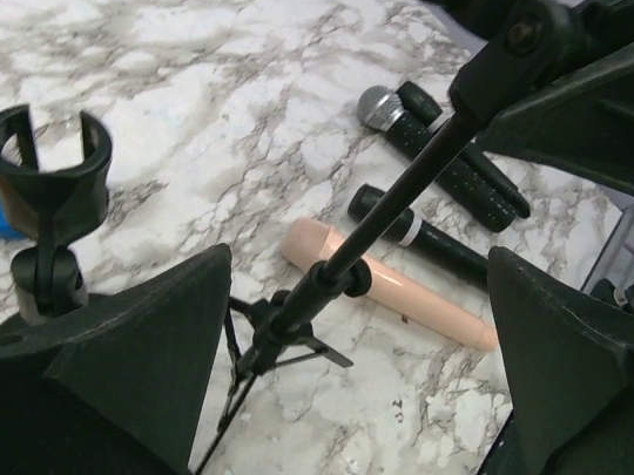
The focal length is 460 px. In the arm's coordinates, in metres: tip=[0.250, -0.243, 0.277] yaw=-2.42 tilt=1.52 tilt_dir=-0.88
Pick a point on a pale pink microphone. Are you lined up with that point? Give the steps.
Pale pink microphone: pixel (311, 241)
Spot straight below the gripper: (218, 415)
Offset right in the picture ≈ 0.044 m
Offset up in the picture ≈ 0.135 m
Picture right, in the arm's axes = (cos(yaw), sin(yaw)) = (cos(-2.42), sin(-2.42)) = (-0.751, -0.661)
Picture up, in the arm's axes = (-sin(yaw), cos(yaw)) = (0.661, -0.751)
Move = offset right × picture right + offset up × picture up = 0.044 × (-0.751, -0.661) + 0.135 × (0.661, -0.751) = (0.056, -0.130) m
Goal = tip + move = (0.250, -0.243) + (0.056, -0.130) = (0.306, -0.373) m
Length of the move = √(0.056² + (-0.130)²) = 0.142 m
Lined up (within 0.02 m)? 0.142 ≥ 0.02, so no
